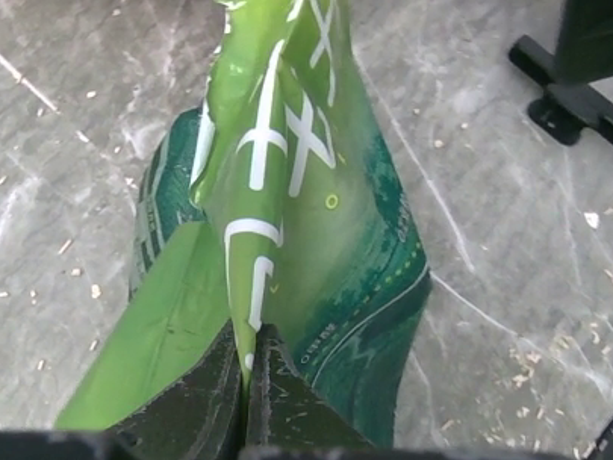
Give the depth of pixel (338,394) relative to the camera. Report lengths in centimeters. roughly 17.4 cm
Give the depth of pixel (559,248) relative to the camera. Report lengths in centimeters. roughly 33.9 cm
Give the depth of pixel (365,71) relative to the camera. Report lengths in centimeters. roughly 36.3 cm
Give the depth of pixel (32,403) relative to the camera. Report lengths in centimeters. roughly 27.7 cm
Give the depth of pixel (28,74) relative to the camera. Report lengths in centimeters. roughly 33.6 cm
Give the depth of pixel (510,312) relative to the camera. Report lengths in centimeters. roughly 32.2 cm
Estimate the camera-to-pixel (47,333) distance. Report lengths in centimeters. roughly 28.9 cm
